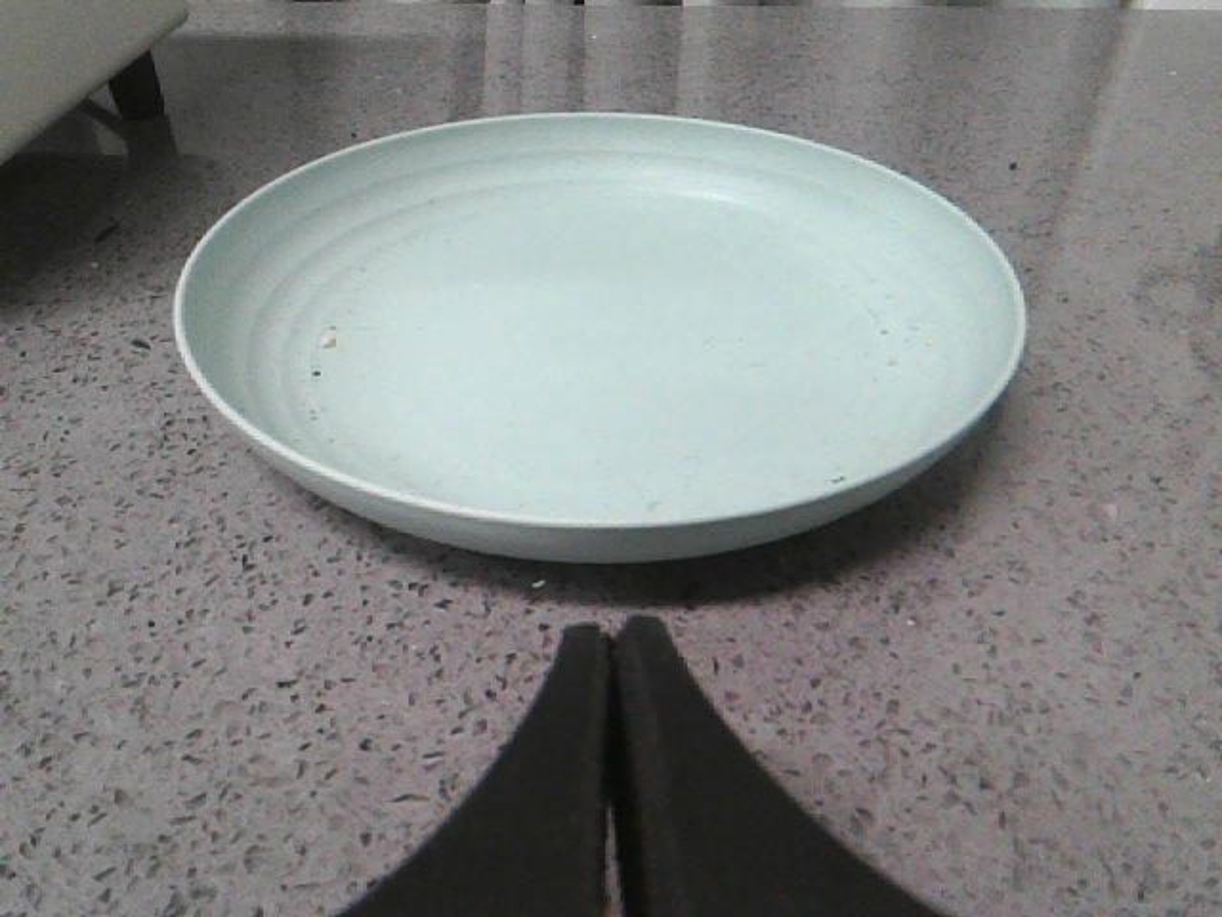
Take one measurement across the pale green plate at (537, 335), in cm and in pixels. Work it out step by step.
True span ≈ 18.0 cm
Edges: (178, 338), (1022, 338)
Span in pixels = 1022 − 178 = 844 px
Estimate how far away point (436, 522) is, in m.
0.166
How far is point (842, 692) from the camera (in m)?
0.164
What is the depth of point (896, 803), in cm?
14.8
